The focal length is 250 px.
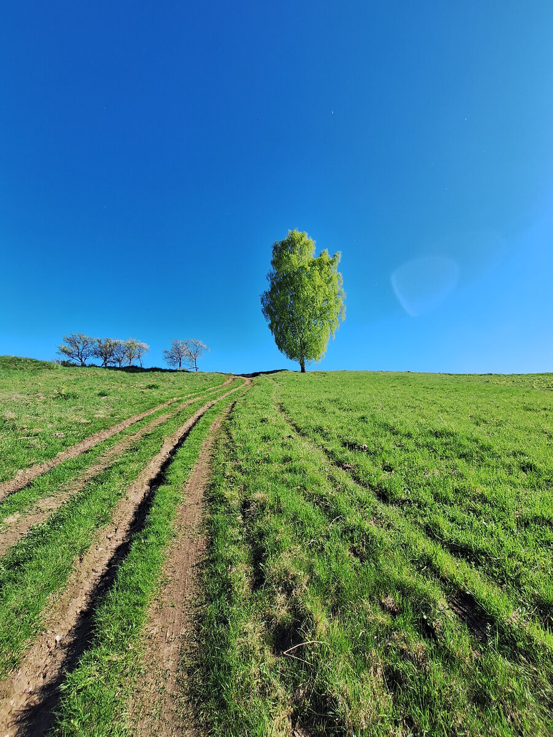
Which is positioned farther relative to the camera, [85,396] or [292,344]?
[292,344]

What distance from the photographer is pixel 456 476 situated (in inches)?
269

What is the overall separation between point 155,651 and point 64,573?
2621 millimetres

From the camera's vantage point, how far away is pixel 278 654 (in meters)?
3.26

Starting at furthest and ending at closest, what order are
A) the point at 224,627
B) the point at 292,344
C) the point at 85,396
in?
the point at 292,344 > the point at 85,396 > the point at 224,627

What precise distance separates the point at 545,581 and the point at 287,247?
4130 centimetres

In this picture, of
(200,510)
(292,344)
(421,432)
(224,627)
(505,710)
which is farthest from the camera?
(292,344)

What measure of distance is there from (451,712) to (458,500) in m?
4.18

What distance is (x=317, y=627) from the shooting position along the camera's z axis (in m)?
3.41

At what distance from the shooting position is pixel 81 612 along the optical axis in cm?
407

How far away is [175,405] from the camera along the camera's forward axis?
17.6 metres

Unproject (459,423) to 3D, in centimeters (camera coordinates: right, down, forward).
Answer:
(800, 240, 1084)

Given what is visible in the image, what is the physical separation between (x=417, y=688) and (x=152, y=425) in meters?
13.3

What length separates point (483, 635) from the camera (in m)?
3.25

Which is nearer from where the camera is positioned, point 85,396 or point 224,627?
point 224,627

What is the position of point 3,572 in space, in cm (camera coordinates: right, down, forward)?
(-515, 385, 469)

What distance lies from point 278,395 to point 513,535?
1556cm

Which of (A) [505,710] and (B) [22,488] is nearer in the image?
(A) [505,710]

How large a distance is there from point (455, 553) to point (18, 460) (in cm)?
1306

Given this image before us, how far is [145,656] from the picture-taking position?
3.34m

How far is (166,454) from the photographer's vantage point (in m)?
9.88

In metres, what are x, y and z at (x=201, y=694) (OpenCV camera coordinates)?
(-0.88, 3.87, 2.94)

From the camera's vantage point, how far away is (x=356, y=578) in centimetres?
414
